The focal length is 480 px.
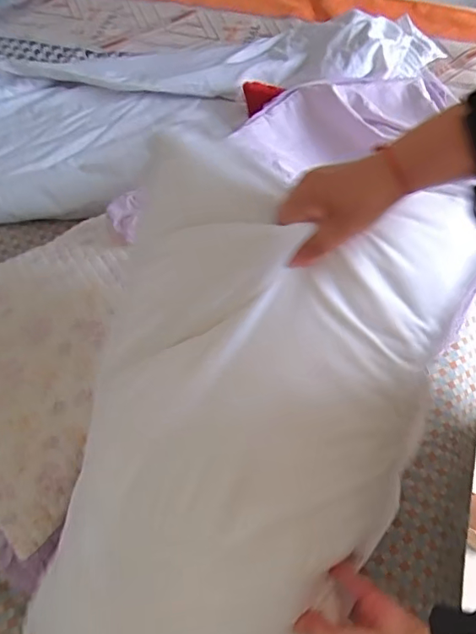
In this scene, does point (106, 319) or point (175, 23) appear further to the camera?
point (175, 23)

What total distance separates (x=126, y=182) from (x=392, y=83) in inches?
21.23

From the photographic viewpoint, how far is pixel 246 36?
1179 millimetres

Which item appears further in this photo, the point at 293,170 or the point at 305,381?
the point at 293,170

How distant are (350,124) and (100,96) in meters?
0.515

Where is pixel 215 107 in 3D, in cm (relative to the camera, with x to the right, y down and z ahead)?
(-3.9, -42.0, 102.7)

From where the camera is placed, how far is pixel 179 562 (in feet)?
1.355

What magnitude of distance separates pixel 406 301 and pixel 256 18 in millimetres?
984

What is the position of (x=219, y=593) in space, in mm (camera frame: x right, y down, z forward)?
(-16, 240, 400)

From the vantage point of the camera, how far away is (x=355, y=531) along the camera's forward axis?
42.3 centimetres

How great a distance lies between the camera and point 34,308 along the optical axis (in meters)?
0.650

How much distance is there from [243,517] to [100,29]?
117.3cm

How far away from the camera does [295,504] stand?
1.363 feet

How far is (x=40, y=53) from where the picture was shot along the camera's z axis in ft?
3.769

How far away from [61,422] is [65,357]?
0.082m

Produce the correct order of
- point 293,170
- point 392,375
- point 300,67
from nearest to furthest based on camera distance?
point 392,375 < point 293,170 < point 300,67

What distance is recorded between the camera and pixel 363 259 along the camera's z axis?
0.434 m

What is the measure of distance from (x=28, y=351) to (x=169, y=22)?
3.020ft

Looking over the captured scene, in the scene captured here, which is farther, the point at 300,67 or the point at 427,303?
the point at 300,67

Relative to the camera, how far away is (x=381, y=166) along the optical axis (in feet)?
1.300

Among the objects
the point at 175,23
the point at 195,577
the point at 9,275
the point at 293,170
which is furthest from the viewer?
the point at 175,23

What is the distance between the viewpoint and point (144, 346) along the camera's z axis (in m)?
0.489

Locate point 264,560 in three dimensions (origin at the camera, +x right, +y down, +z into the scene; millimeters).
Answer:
(24, 214, 404)
